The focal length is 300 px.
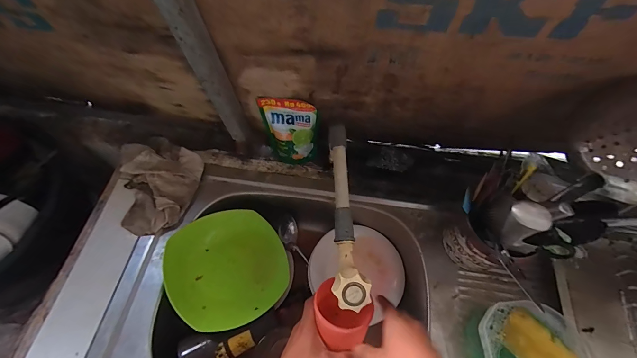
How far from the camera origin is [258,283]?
0.578m

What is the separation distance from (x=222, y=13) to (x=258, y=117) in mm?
224

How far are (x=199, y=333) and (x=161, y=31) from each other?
19.42 inches

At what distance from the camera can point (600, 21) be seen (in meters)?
0.332

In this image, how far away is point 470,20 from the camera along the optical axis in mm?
349

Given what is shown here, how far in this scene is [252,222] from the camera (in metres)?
0.623

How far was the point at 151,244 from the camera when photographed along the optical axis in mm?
566

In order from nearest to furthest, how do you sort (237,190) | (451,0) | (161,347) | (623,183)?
(451,0)
(623,183)
(161,347)
(237,190)

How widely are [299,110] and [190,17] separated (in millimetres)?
231

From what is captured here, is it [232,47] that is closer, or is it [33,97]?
[232,47]

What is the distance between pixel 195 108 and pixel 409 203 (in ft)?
1.598

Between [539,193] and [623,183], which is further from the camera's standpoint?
[539,193]

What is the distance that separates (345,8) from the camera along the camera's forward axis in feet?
1.158

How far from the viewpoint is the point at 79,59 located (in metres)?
0.543

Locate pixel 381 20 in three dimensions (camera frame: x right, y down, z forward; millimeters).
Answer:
(76, -193, 361)

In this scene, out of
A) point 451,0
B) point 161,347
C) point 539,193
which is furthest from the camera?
point 161,347

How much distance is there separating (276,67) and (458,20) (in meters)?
0.251

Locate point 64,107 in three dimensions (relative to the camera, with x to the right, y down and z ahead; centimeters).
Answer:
(-60.7, -17.1, 71.0)

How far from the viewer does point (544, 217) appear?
281mm

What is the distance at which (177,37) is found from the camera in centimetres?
37.7

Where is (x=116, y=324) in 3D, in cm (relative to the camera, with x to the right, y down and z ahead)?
(-34.3, 24.7, 50.4)

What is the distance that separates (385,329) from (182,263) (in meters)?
0.396
